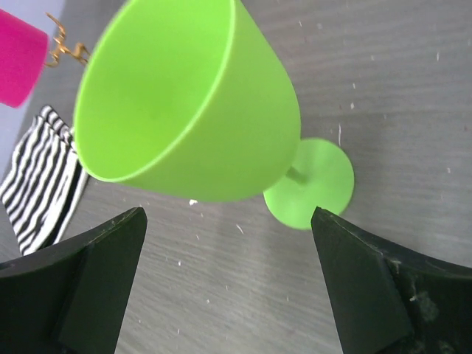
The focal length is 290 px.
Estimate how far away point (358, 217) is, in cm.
20.2
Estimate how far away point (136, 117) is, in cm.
14.0
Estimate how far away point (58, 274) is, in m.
0.076
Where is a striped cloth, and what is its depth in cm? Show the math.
Position in the image: (41, 188)
Endpoints: (17, 237), (69, 127)
Apparent size = sqrt((69 - 17)^2 + (237 - 127)^2) = 122 px
True size: about 20.5 cm
Distance from the camera = focal length * true size / apparent size = 290 * 20.5 / 122 = 48.7 cm
